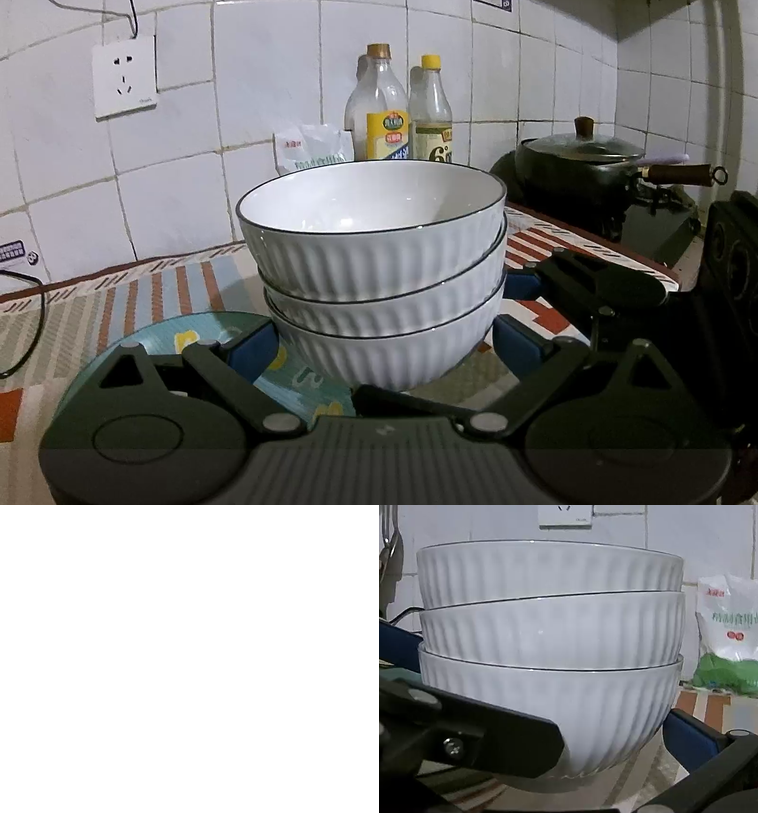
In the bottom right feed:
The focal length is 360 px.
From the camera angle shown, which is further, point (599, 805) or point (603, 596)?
point (599, 805)

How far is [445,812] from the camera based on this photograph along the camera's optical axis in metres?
0.06

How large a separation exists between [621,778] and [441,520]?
566 mm

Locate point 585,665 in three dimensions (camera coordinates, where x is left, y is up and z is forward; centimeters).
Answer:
(-0.5, -0.2, 10.0)

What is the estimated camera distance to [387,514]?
0.65m

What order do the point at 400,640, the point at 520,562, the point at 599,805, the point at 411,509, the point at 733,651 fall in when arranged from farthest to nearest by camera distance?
the point at 411,509 → the point at 733,651 → the point at 599,805 → the point at 400,640 → the point at 520,562

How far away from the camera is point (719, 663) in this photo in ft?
1.38

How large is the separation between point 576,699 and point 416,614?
66.5 centimetres

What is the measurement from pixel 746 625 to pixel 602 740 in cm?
38.0

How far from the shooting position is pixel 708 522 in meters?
0.43

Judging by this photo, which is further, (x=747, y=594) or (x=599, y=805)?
(x=747, y=594)

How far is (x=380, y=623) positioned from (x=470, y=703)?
10.9cm

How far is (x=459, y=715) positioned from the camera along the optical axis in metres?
0.08

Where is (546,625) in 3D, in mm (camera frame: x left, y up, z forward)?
(6, 9, 95)

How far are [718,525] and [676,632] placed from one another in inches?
15.51

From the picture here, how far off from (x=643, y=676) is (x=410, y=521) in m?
0.69

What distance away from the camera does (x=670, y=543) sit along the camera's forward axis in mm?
462

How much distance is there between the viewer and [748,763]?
3.11 inches

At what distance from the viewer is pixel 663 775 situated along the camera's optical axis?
260 mm

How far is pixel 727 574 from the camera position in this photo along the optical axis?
1.442 feet

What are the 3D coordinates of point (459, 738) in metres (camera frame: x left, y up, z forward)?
(0.025, -0.019, 0.080)

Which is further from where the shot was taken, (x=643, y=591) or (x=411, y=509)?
(x=411, y=509)

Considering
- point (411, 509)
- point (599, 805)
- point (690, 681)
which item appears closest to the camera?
point (599, 805)
